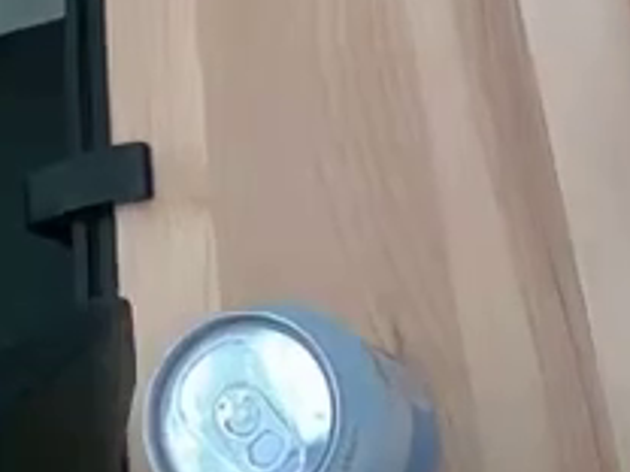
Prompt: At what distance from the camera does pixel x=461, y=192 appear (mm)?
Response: 383

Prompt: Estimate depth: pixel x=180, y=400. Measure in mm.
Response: 267

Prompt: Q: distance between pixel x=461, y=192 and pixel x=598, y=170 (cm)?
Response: 5.3

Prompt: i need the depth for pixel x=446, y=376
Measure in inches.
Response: 14.5

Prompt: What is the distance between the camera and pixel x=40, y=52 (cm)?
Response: 149.7

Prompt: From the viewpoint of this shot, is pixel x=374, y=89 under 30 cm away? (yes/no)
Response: no

